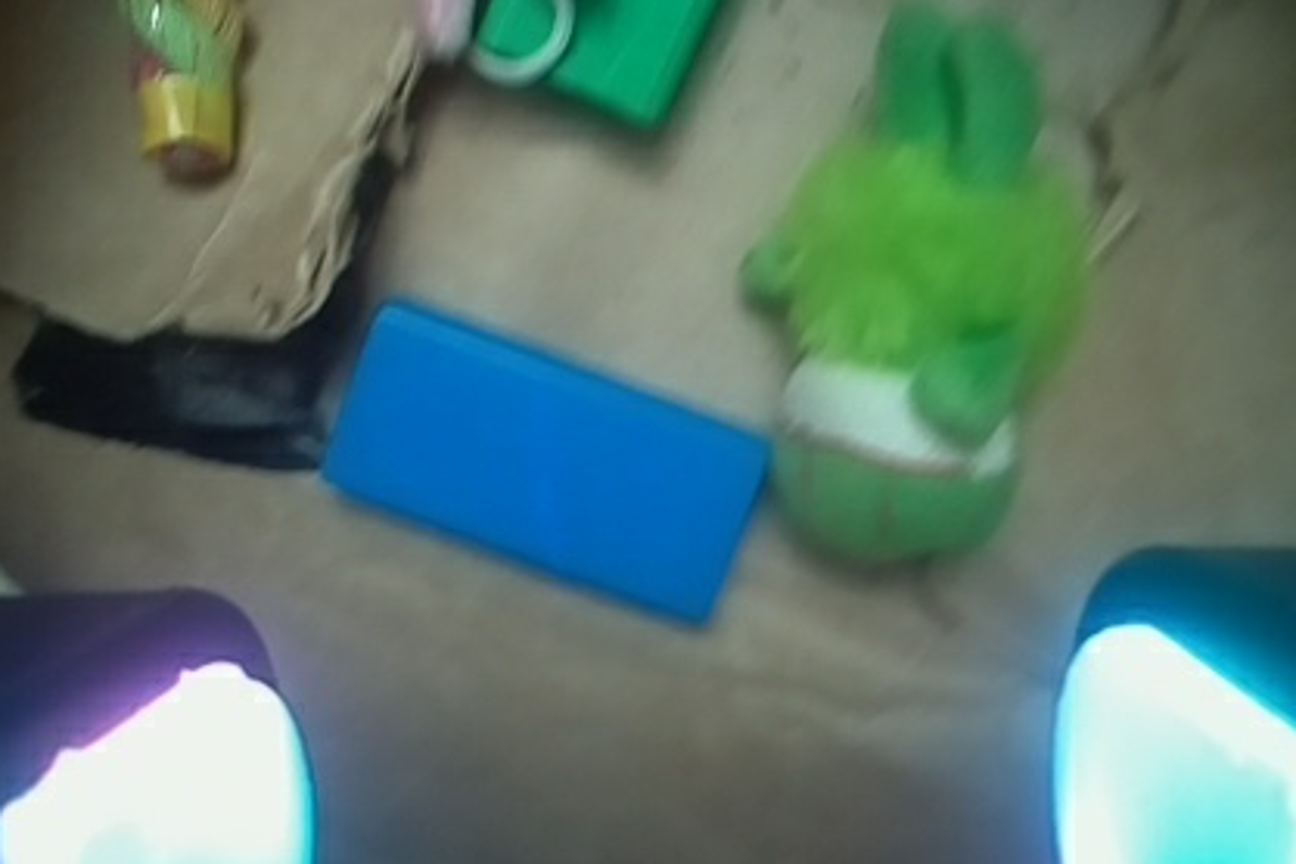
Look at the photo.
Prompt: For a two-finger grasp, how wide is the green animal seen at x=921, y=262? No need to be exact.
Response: Approximately 0.05 m.

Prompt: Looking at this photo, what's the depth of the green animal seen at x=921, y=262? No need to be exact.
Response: Approximately 0.13 m.

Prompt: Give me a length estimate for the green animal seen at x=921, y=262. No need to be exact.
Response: Approximately 0.07 m.

